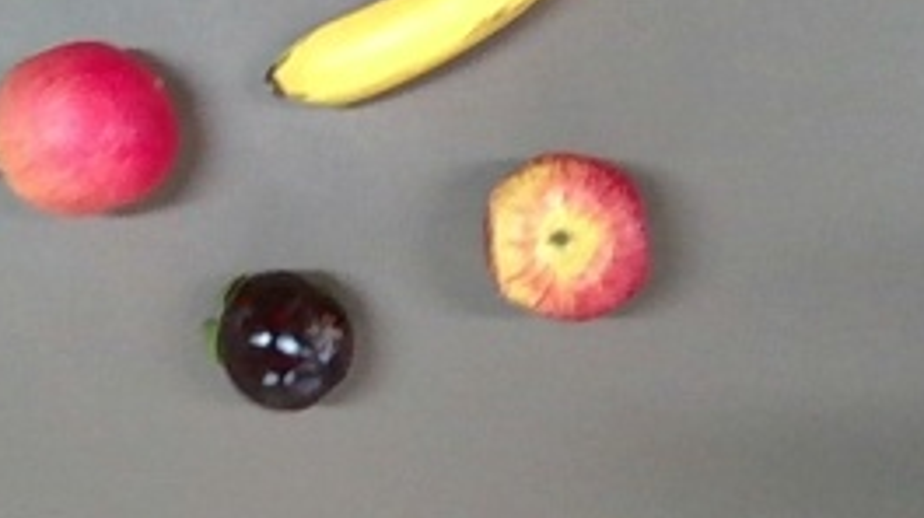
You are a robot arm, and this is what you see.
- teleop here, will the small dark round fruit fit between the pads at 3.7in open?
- yes
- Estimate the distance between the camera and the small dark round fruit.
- ~22.6in
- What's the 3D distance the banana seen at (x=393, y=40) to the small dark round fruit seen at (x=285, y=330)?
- ~5.1in
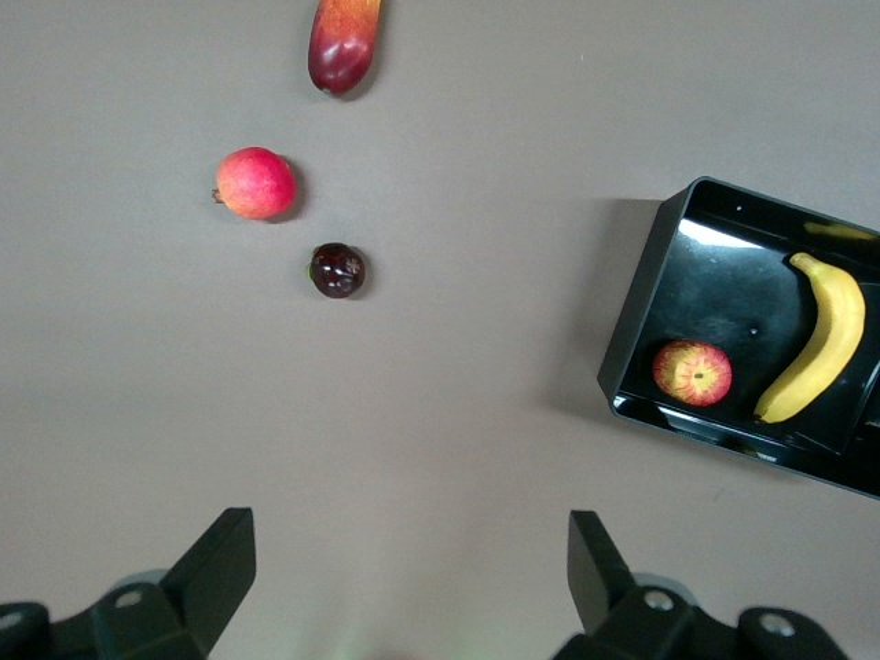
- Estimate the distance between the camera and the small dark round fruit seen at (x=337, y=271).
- ~22.4in
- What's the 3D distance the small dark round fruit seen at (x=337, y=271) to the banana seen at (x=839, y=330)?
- ~21.1in
